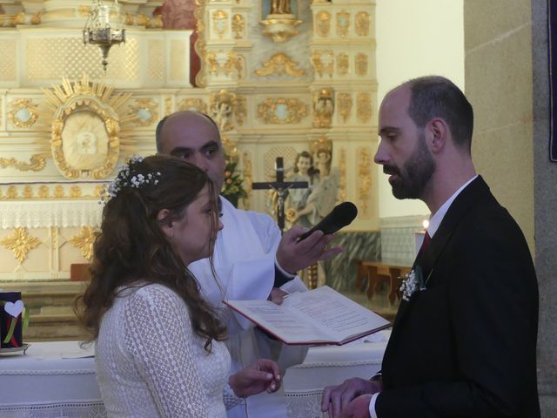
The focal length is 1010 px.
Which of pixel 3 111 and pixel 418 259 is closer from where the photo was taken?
pixel 418 259

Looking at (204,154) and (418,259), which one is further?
(204,154)

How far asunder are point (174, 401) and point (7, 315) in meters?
1.75

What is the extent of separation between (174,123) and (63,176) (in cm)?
1112

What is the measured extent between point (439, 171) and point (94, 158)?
12.1m

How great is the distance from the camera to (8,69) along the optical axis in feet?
48.1

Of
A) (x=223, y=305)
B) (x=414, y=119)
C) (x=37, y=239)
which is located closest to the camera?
(x=414, y=119)

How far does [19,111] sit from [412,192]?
1267 centimetres

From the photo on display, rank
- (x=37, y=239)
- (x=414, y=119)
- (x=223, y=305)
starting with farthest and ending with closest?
(x=37, y=239)
(x=223, y=305)
(x=414, y=119)

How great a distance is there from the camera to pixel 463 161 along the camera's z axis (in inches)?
98.0

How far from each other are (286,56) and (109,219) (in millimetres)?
12656

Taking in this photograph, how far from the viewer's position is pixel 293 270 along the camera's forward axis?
3.29 m

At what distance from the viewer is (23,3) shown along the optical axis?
14977mm

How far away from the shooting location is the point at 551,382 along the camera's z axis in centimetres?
363

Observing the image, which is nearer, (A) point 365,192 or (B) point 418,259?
(B) point 418,259

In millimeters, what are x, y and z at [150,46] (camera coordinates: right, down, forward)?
(-1878, -2374, 14836)

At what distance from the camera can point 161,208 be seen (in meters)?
2.52

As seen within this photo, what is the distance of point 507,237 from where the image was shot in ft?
7.61

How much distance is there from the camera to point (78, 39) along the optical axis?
48.0ft

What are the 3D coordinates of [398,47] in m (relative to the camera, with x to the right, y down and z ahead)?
(1.54, -2.08, 13.05)

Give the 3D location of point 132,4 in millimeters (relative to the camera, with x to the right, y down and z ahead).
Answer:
(-2157, -3020, 15008)

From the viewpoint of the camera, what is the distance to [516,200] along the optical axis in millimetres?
3734

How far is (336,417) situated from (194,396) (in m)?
0.41
